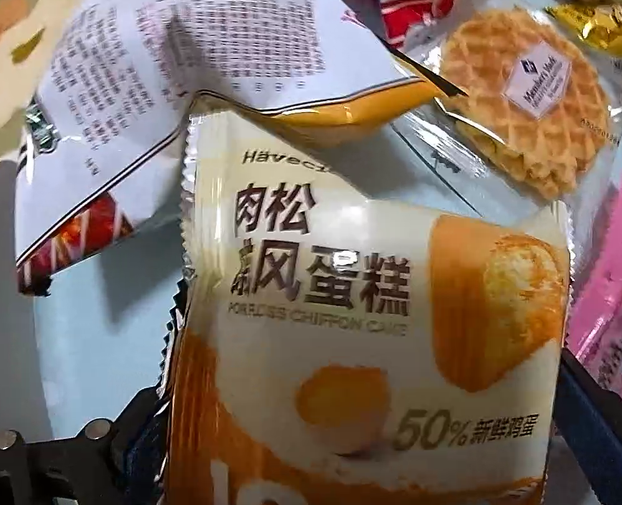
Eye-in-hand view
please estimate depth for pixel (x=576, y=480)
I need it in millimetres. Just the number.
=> 99
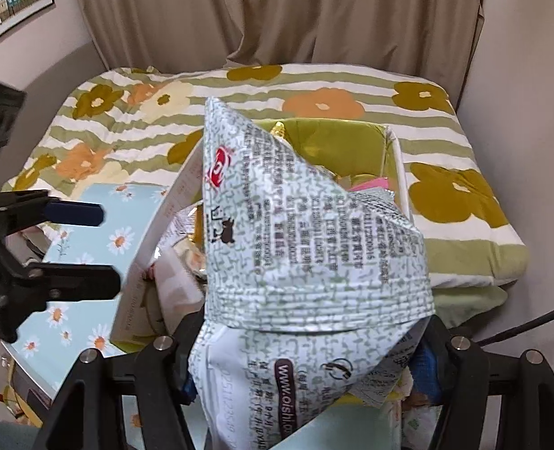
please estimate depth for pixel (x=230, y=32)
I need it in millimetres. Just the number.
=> 1214
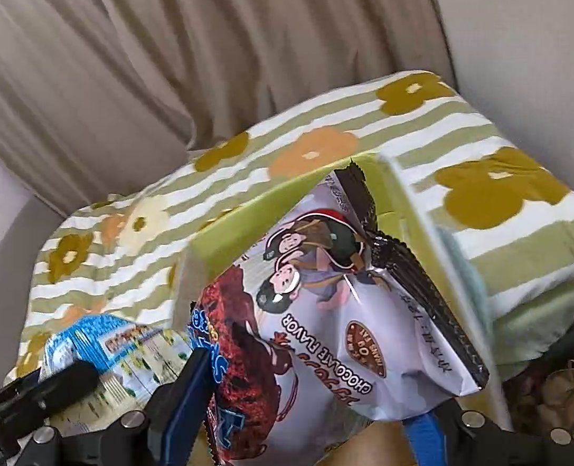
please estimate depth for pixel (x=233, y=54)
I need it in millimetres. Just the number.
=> 1190
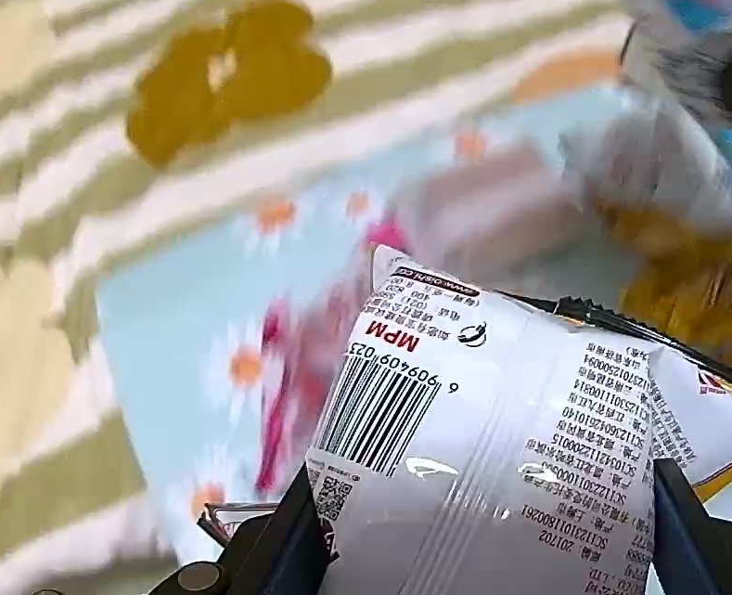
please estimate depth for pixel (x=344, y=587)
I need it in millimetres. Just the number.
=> 93
